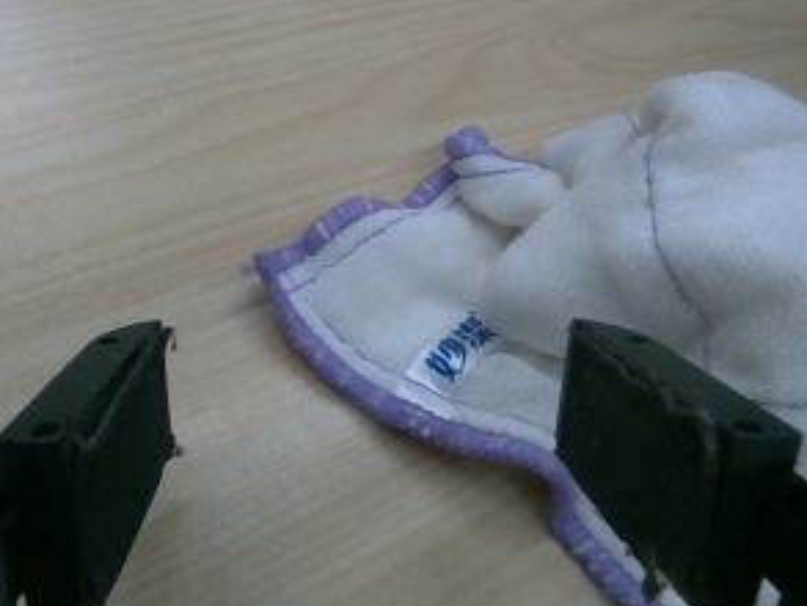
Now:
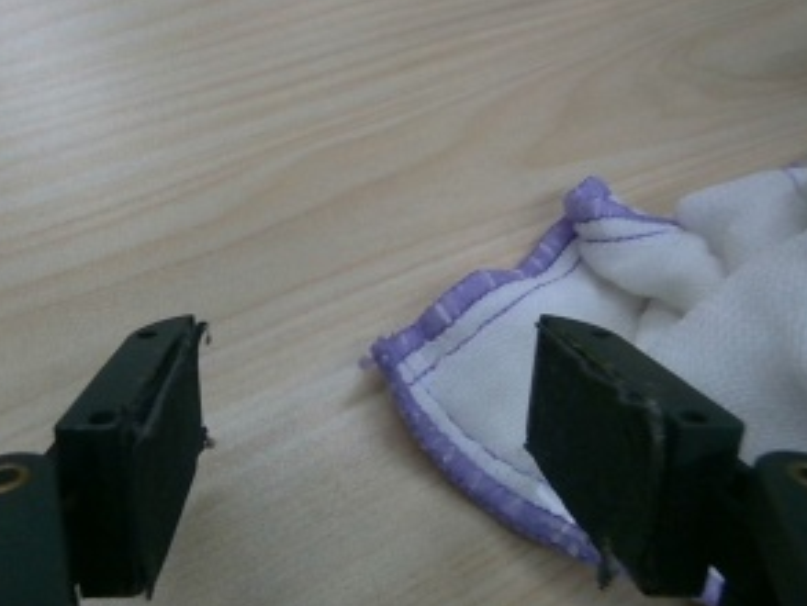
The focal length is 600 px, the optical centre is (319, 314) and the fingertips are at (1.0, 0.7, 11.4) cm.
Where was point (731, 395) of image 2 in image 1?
[560, 289]
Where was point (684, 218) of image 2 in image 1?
[545, 159]
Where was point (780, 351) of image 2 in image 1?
[596, 246]
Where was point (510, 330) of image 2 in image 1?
[384, 248]
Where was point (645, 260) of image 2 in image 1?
[508, 190]
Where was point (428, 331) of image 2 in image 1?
[309, 248]
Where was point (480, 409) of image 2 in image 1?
[352, 315]
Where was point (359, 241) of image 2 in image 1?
[256, 173]
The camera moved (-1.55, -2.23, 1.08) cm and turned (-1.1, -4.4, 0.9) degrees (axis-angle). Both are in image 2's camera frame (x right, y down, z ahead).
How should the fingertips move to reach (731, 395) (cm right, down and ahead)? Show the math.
In image 1: (560, 289)
Lens distortion: small
Without the rotation = (560, 289) rotated by (1.1, 4.4, -0.9) degrees = (615, 272)
Disparity in y = 272 - 395 = -123 px
Pixels from centre = 272 - 314 = -42 px
Depth = (focal length × move down - pixels from centre × move ahead) / disparity = (600 × (-2.23) - (-42) × 1.08) / (-123) = (-1338 - (-45.36)) / (-123) = -1292.64 / (-123) = 10.5 cm
Right of the camera = (x - centre x) × depth / focal length = (731 - 319) × 10.5 / 600 = 7.2 cm
Down from the camera = (y - centre y) × depth / focal length = (395 - 314) × 10.5 / 600 = 1.4 cm
Offset = (right, down, depth) - fingertips = (7.2, 1.4, 10.5) - (1.0, 0.7, 11.4) = (6.2, 0.7, -0.9) cm
If I closed now, would that point be between the fingertips? no
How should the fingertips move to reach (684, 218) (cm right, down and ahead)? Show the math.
In image 1: (545, 159)
Lens distortion: small
Without the rotation = (545, 159) rotated by (1.1, 4.4, -0.9) degrees = (598, 137)
Disparity in x = 598 - 684 = -86 px
Pixels from centre = 598 - 319 = 279 px
Depth = (focal length × move right - pixels from centre × move ahead) / disparity = (600 × (-1.55) - 279 × 1.08) / (-86) = (-930 - 301.32) / (-86) = -1231.32 / (-86) = 14.3 cm
Right of the camera = (x - centre x) × depth / focal length = (684 - 319) × 14.3 / 600 = 8.7 cm
Down from the camera = (y - centre y) × depth / focal length = (218 - 314) × 14.3 / 600 = -2.3 cm
Offset = (right, down, depth) - fingertips = (8.7, -2.3, 14.3) - (1.0, 0.7, 11.4) = (7.7, -3.0, 2.9) cm
If I closed now, would that point be between the fingertips? no
